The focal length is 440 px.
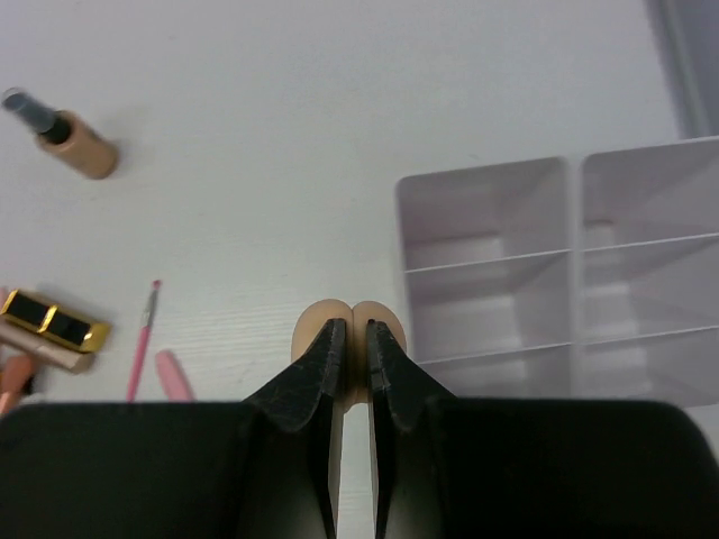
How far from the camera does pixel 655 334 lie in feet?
1.02

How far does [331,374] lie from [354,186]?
0.947 feet

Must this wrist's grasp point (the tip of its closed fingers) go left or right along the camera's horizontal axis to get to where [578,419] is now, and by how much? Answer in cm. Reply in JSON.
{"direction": "right", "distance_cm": 1.6}

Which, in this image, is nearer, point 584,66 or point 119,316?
point 119,316

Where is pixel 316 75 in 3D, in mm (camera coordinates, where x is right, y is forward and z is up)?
(-35, 393, 171)

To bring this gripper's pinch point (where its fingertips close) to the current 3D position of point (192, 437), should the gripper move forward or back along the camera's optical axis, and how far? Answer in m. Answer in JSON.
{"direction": "back", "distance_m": 0.116}

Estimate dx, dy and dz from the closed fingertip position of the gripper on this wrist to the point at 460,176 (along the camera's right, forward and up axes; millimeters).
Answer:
(57, 91, 70)

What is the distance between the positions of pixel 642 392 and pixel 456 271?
19.5 centimetres

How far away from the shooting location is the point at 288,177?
37.5 centimetres

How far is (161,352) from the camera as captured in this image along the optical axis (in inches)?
13.68

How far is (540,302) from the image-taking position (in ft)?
0.96

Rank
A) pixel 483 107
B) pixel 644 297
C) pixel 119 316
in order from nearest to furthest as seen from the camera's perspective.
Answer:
pixel 644 297
pixel 119 316
pixel 483 107

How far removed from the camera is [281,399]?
8.1 centimetres

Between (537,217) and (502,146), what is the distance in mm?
120

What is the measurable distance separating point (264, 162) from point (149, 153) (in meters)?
0.10

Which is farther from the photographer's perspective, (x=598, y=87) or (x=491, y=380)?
(x=598, y=87)

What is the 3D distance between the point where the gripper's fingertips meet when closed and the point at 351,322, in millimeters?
3

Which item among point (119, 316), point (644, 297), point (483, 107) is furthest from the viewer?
point (483, 107)

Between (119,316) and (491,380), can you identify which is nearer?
(491,380)

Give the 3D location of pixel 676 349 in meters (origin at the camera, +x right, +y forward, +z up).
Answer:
(0.220, 0.299, -0.056)

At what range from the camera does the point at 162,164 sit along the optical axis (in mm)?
381

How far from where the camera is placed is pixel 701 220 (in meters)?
0.27

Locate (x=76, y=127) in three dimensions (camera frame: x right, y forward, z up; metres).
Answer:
(-0.211, 0.332, 0.106)

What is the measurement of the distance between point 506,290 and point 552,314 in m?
0.06

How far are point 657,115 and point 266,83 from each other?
0.34 m

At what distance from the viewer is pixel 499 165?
0.762 feet

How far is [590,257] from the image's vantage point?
26.9 cm
